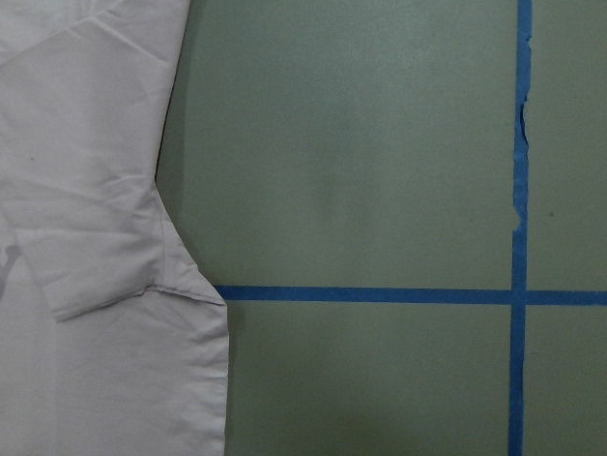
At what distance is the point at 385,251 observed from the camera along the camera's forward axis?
304mm

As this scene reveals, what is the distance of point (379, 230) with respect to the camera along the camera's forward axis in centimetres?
30.4

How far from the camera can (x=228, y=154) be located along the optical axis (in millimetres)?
305

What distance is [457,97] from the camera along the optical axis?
0.304 m

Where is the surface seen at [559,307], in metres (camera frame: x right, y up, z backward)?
(0.174, -0.054, -0.302)

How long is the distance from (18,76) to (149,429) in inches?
10.12

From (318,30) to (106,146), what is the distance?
164 mm

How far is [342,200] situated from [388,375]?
122 millimetres

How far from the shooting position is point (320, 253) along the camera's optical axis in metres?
0.304

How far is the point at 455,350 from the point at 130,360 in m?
0.220

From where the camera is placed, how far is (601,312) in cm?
30.2

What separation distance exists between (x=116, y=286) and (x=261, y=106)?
0.511 feet

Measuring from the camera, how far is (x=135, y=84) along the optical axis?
306 mm

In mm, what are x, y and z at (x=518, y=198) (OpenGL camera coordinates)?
(146, 20, -303)

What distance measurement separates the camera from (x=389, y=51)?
0.305 metres

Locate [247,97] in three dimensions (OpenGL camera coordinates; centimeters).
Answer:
(-3.8, 8.9, -30.6)

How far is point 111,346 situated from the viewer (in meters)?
0.302

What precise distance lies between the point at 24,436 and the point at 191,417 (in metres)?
0.114
